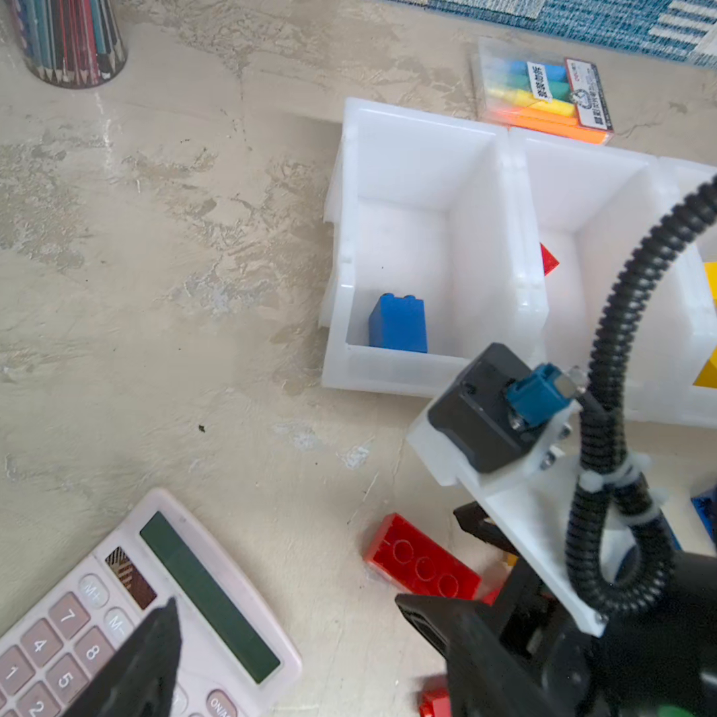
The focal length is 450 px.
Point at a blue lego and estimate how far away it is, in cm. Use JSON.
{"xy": [396, 323], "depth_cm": 30.6}
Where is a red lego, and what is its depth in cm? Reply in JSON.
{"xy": [404, 554], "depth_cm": 27.2}
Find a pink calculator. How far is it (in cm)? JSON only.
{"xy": [158, 560], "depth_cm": 24.0}
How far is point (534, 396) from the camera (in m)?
0.14
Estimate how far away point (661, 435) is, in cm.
35.1
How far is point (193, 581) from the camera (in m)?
0.23
